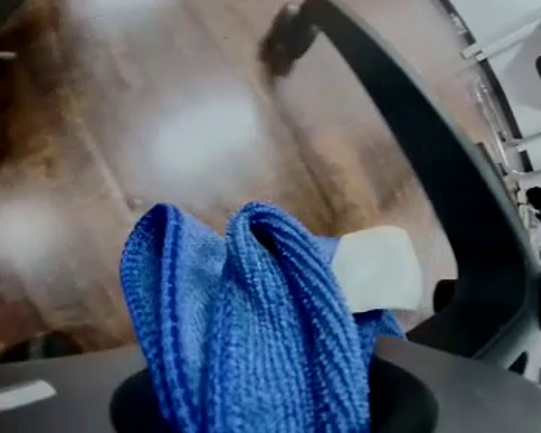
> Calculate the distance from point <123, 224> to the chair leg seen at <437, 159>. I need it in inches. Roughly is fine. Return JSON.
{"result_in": 10}
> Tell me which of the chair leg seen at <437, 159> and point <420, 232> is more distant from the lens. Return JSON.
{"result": "point <420, 232>"}
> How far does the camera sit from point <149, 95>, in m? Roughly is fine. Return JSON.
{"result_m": 0.18}
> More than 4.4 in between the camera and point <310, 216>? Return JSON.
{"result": true}
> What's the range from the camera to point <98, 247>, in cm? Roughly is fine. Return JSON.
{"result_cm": 15}
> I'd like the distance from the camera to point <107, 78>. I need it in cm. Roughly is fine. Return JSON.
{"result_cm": 16}
